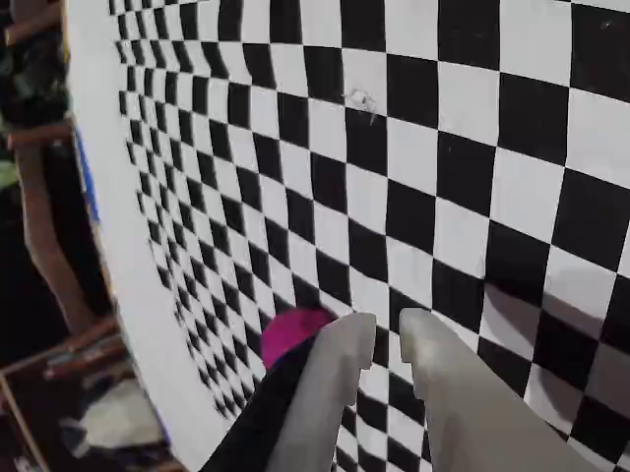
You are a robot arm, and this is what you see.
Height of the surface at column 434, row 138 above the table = 0.0 inches
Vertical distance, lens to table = 4.4 inches
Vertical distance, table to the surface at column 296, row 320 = 0.7 inches
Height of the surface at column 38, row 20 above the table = 1.0 inches
